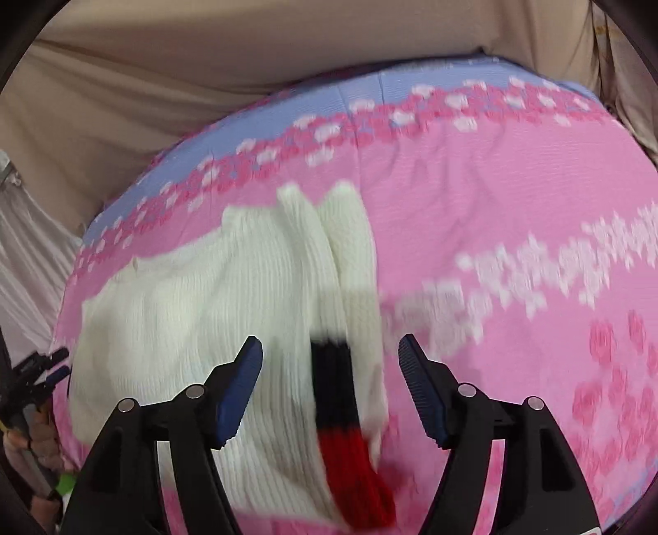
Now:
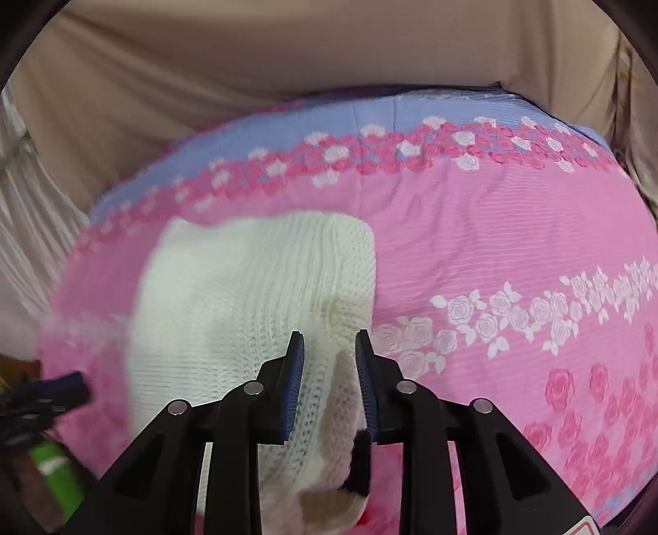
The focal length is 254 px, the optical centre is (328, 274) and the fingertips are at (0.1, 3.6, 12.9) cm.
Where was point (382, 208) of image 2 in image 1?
[385, 176]
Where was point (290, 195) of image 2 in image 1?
[284, 178]
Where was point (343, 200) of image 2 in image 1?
[341, 175]
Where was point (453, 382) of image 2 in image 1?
[496, 353]
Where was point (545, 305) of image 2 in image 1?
[572, 254]
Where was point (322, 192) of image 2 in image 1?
[318, 170]
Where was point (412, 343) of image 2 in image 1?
[444, 313]
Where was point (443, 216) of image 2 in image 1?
[451, 176]
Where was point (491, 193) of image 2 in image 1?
[495, 150]
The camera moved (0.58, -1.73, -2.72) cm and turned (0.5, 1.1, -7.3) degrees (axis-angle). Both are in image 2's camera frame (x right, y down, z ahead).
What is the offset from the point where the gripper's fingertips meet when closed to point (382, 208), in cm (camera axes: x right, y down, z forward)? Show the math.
Same point in image 1: (385, 176)
Lens distortion: too large to triangulate
Depth ~ 27.5 cm
Right of the camera ~ 6.1 cm
Down from the camera ~ -7.5 cm
From the fingertips = (right, down, depth) - fingertips = (6.1, -7.5, 27.5) - (0.1, 3.6, 12.9) = (6.0, -11.1, 14.6) cm
Is that point where the fingertips would close? no
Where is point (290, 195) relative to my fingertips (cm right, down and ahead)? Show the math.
Same point in image 1: (284, 178)
Lens distortion: too large to triangulate
Depth ~ 32.1 cm
Right of the camera ~ -5.0 cm
Down from the camera ~ -10.4 cm
From the fingertips = (right, down, depth) - fingertips = (-5.0, -10.4, 32.1) - (0.1, 3.6, 12.9) = (-5.1, -14.0, 19.2) cm
Is that point where the fingertips would close? no
